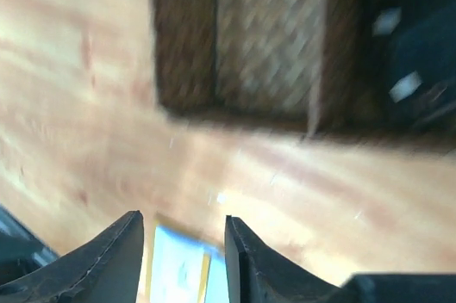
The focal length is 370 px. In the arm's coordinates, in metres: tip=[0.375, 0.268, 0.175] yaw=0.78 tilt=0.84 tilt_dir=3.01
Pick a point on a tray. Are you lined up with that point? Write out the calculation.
Tray: pixel (266, 49)
Going straight down, the gripper lands at: (310, 156)
Gap right in the picture ≈ -0.036 m
Gap up in the picture ≈ 0.078 m
Picture right, in the arm's axes = (cos(yaw), sin(yaw)) = (cos(0.78), sin(0.78)) = (0.711, 0.703)
Picture up, in the arm's axes = (-sin(yaw), cos(yaw)) = (-0.703, 0.711)
Move = gap right · picture right + gap up · picture up = -0.036 · (0.711, 0.703) + 0.078 · (-0.703, 0.711) = (-0.080, 0.030) m
Goal = tip + move = (0.375, 0.268) + (-0.080, 0.030) = (0.295, 0.298) m
Distance to move = √((-0.080)² + 0.030²) = 0.085 m
Lined up (within 0.02 m)? 0.085 ≥ 0.02, so no
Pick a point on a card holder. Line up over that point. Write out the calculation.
Card holder: pixel (180, 286)
Going straight down, the gripper lands at: (310, 156)
Gap right in the picture ≈ -0.119 m
Gap up in the picture ≈ -0.145 m
Picture right, in the arm's axes = (cos(yaw), sin(yaw)) = (cos(0.78), sin(0.78)) = (0.711, 0.703)
Picture up, in the arm's axes = (-sin(yaw), cos(yaw)) = (-0.703, 0.711)
Move = gap right · picture right + gap up · picture up = -0.119 · (0.711, 0.703) + (-0.145) · (-0.703, 0.711) = (0.017, -0.187) m
Goal = tip + move = (0.375, 0.268) + (0.017, -0.187) = (0.392, 0.081) m
Distance to move = √(0.017² + (-0.187)²) = 0.188 m
Lined up already (within 0.02 m)? 0.188 ≥ 0.02, so no
